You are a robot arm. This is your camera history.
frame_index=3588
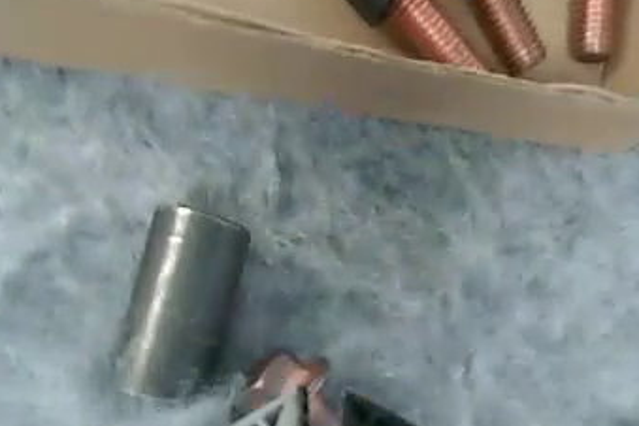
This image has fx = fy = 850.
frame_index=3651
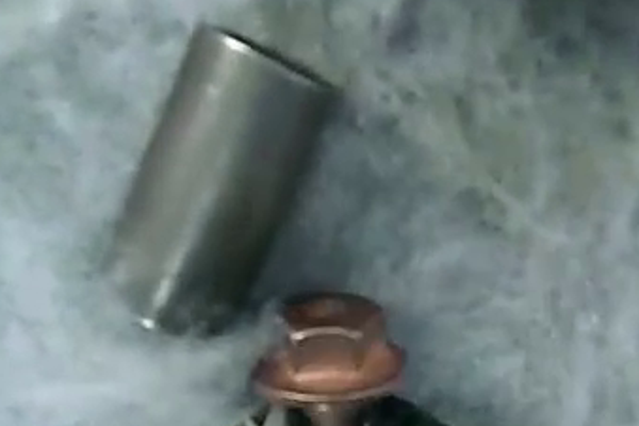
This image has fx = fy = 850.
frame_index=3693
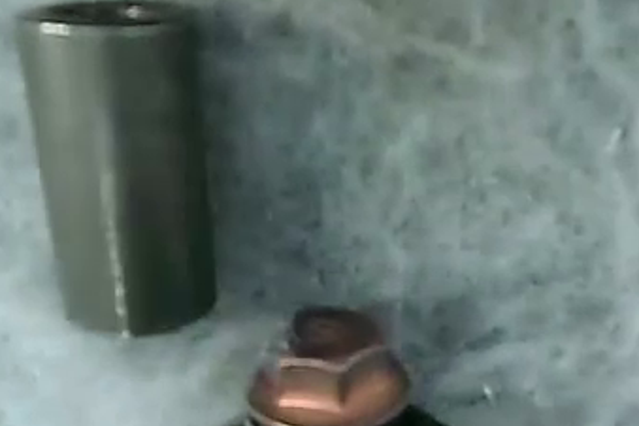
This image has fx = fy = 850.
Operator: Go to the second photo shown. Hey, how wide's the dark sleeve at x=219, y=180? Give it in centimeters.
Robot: It's about 1.8cm across.
